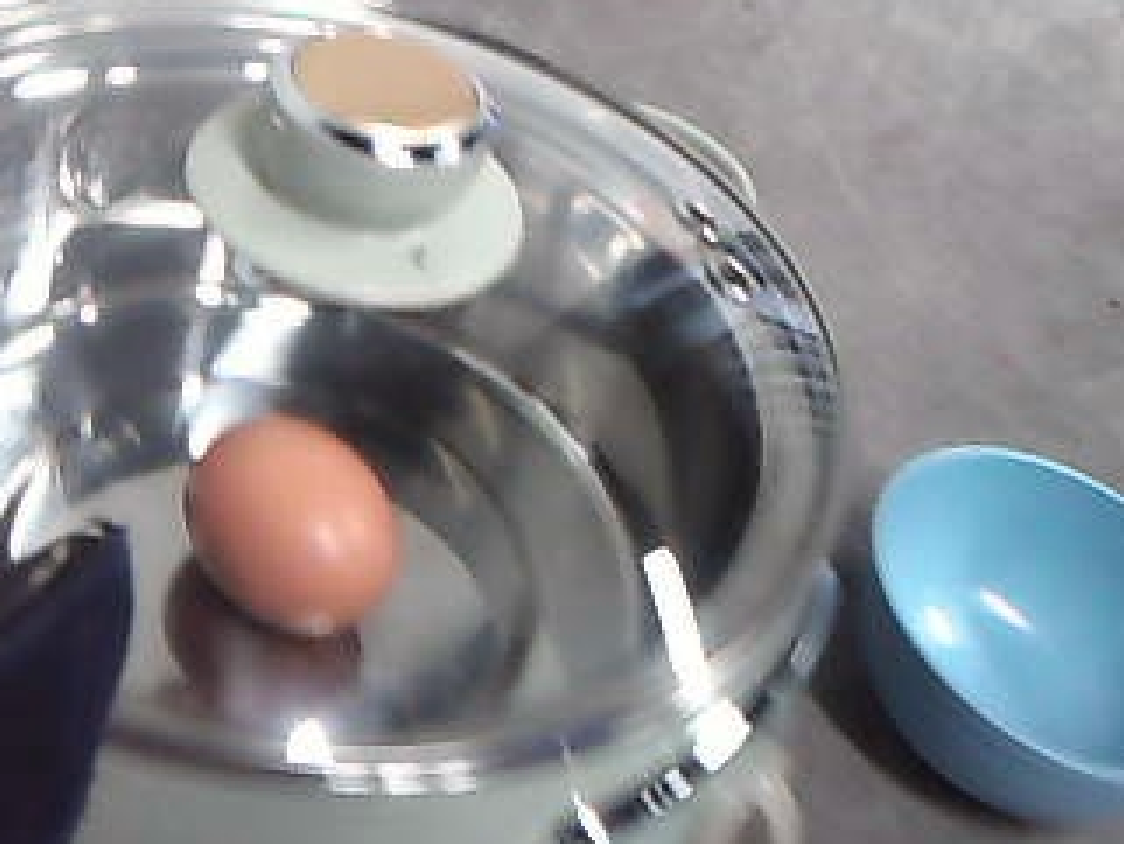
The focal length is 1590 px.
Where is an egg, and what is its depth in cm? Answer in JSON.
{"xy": [288, 516], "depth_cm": 36.5}
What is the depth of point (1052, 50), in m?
0.880
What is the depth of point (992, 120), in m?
0.798
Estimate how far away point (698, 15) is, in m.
0.793
